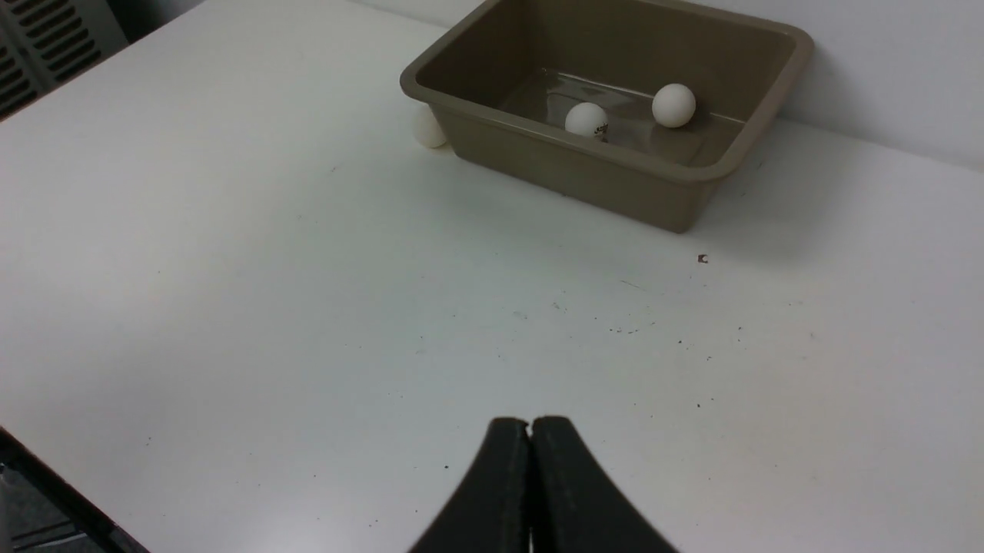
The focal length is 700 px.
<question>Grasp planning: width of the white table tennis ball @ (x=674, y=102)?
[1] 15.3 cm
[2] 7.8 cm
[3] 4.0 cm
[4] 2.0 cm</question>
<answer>3</answer>
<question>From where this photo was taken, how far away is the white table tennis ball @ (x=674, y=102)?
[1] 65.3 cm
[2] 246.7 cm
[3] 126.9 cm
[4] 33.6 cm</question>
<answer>1</answer>
